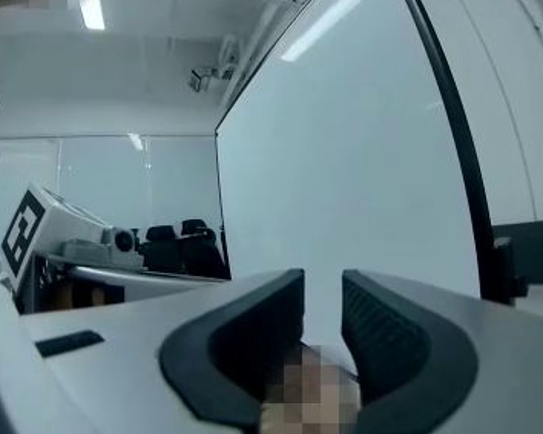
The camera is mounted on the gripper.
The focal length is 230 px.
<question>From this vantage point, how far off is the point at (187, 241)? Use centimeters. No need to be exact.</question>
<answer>About 299 centimeters from the camera.</answer>
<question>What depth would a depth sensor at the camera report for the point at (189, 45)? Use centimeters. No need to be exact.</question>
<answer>307 centimeters or so.</answer>
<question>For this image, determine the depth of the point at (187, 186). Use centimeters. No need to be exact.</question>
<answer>The camera is 330 centimeters from the point at (187, 186).</answer>
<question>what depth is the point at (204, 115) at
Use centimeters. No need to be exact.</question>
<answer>Approximately 333 centimeters.</answer>
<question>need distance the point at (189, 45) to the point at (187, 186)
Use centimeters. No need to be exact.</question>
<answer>My estimate is 229 centimeters.</answer>
